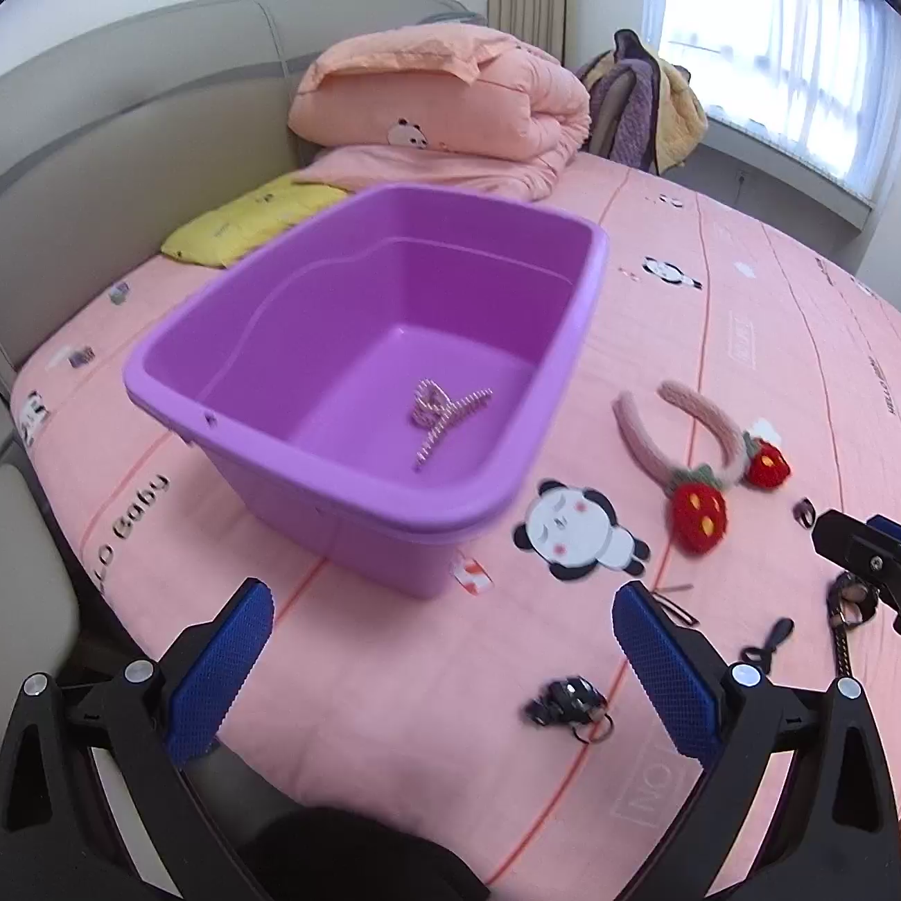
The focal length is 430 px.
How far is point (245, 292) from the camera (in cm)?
28.6
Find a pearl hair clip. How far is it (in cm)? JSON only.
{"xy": [444, 415], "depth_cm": 41.1}
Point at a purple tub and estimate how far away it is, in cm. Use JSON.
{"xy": [555, 387], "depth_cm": 20.1}
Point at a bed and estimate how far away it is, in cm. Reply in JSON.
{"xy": [375, 694], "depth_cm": 27.3}
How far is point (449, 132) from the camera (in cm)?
69.6
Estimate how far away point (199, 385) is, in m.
0.273
